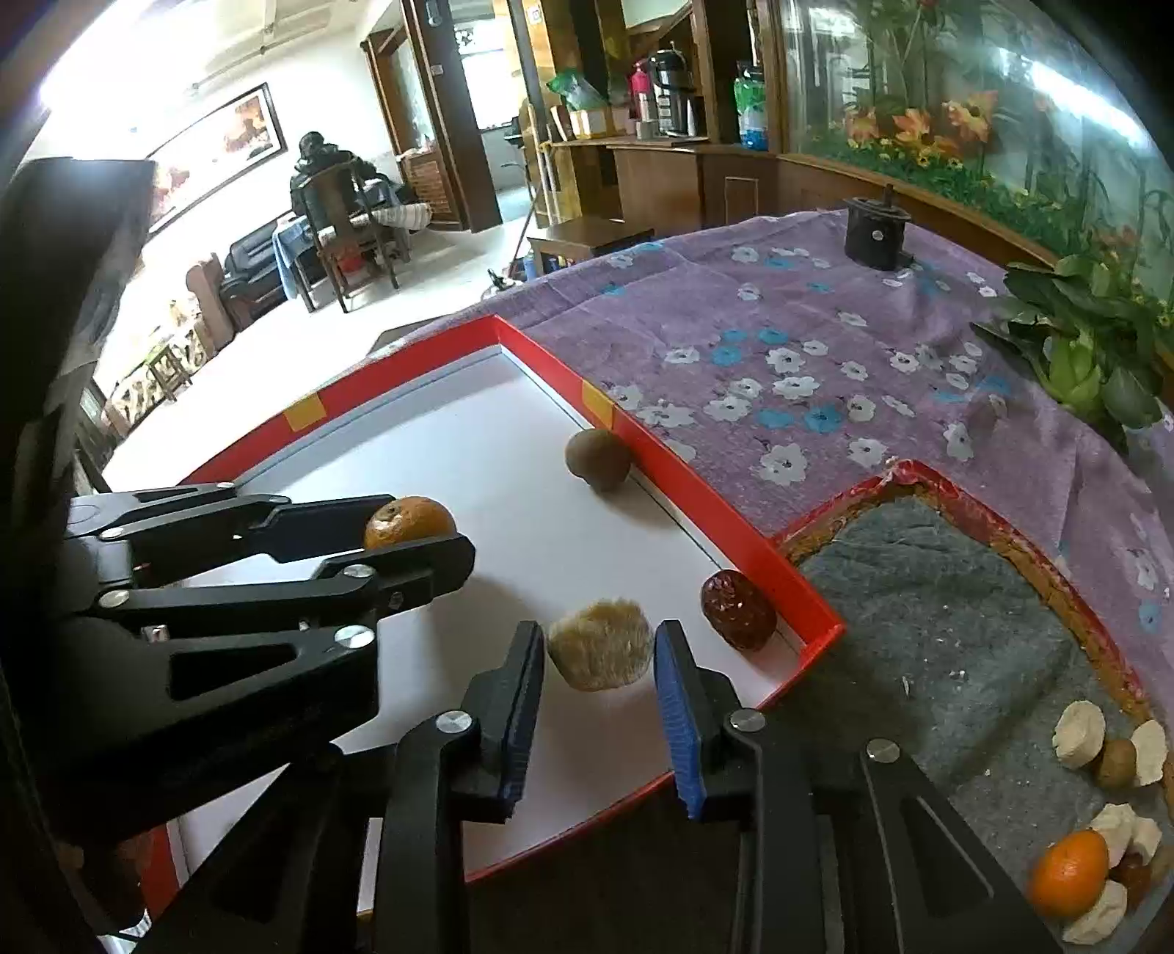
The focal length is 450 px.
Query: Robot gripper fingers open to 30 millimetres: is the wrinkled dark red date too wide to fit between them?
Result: no
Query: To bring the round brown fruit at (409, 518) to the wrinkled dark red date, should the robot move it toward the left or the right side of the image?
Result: right
